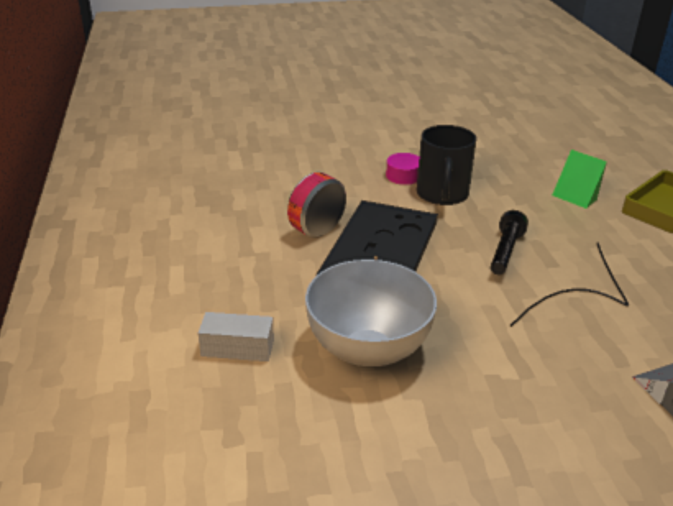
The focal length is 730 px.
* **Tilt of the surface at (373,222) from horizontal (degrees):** 1
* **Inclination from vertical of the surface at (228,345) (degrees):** 0
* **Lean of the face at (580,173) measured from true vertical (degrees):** 28
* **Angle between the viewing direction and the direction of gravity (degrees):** 55
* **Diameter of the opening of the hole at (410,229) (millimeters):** 31
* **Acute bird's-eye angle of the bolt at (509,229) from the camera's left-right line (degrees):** 69
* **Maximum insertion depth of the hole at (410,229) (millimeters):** 6
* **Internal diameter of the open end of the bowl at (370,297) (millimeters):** 135
